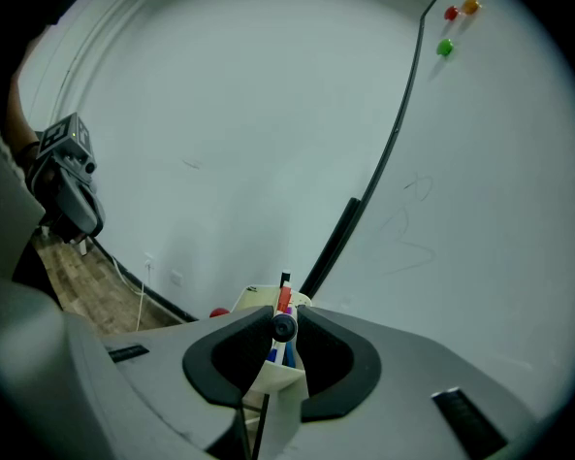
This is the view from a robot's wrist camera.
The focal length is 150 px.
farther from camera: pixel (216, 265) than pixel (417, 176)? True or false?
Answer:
True.
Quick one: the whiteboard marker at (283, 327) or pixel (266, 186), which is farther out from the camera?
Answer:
pixel (266, 186)
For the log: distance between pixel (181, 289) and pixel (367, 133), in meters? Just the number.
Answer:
1.335
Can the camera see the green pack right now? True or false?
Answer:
False.
